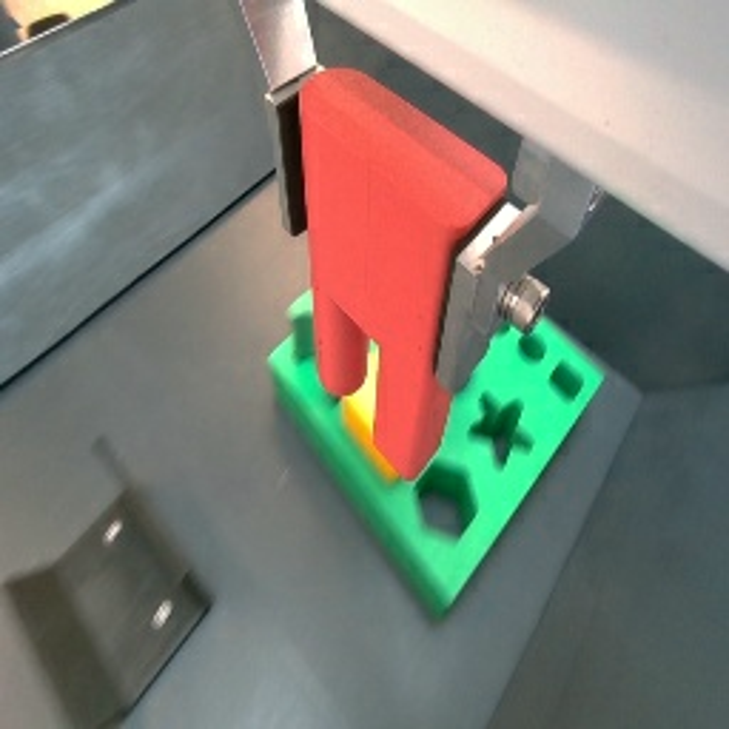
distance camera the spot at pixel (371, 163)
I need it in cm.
12.0 centimetres
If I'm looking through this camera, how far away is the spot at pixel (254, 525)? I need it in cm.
40.4 centimetres
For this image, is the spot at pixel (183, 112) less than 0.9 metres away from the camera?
Yes
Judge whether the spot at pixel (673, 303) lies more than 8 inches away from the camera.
Yes
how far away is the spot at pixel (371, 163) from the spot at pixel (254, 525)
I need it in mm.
336 millimetres
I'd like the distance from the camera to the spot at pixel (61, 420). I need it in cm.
44.4 centimetres
